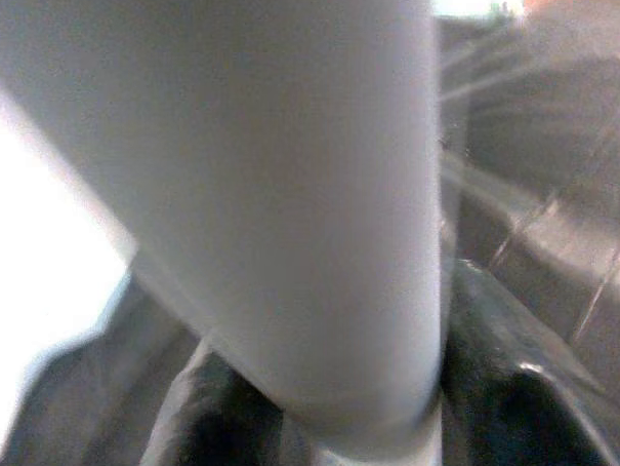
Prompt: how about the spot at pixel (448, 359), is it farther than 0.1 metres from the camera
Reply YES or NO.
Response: NO.

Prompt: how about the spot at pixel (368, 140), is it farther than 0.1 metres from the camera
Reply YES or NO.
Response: NO.

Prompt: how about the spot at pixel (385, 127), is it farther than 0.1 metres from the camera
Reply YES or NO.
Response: NO.

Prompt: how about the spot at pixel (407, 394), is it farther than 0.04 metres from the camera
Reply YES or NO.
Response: YES.

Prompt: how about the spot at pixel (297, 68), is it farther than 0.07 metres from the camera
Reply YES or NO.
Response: NO.

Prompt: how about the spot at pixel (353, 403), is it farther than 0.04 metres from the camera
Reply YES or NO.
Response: YES.

